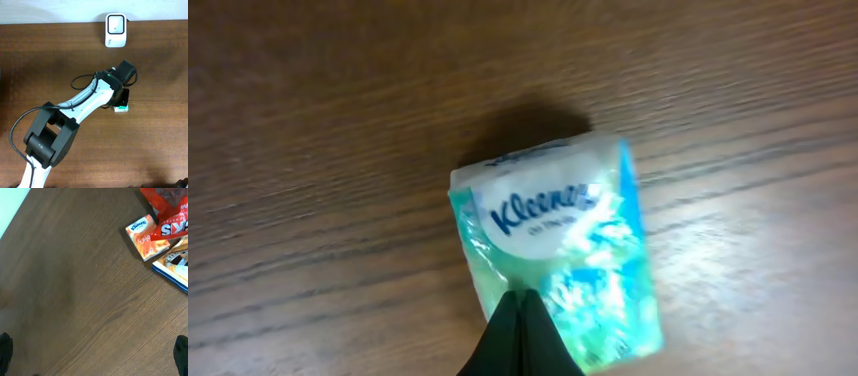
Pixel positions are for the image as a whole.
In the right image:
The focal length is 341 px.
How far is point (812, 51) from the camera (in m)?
0.122
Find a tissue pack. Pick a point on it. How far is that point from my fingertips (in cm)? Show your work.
Where the fingertips would meet: pixel (520, 308), depth ~ 9.5 cm
Tissue pack: pixel (553, 251), depth ~ 9.3 cm
Forward = object depth - fingertip depth = 9.3 - 9.5 = -0.2 cm
Right of the fingertips ~ 0.9 cm
Down from the fingertips ~ -1.7 cm
Straight-line distance = sqrt(forward**2 + right**2 + down**2) = sqrt((-0.2)**2 + 0.9**2 + (-1.7)**2) = 1.9 cm
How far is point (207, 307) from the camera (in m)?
0.111
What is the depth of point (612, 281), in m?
0.098
